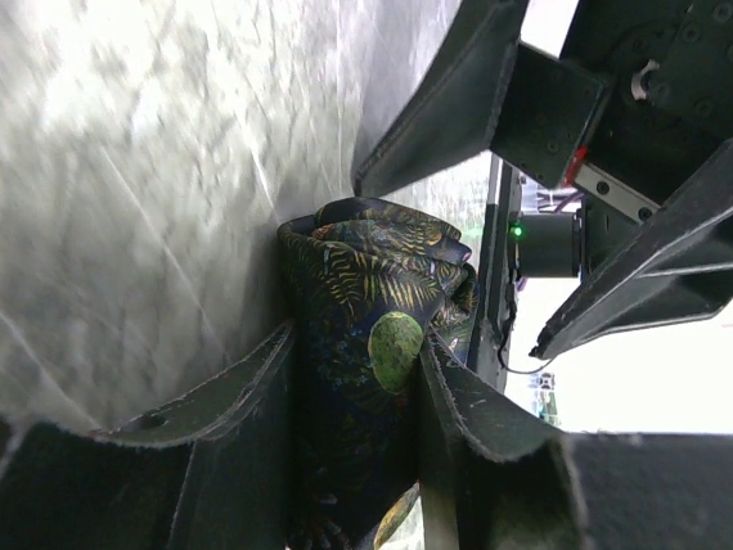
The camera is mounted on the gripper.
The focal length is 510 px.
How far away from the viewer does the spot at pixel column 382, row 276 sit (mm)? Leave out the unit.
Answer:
116
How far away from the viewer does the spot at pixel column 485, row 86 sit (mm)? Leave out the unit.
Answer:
199
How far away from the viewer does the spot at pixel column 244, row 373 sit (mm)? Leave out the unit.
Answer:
101
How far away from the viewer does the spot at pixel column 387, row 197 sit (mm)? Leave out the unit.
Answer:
224
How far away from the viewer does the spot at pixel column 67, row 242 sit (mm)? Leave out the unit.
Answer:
89
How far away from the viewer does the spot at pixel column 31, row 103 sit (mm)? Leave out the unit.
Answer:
83
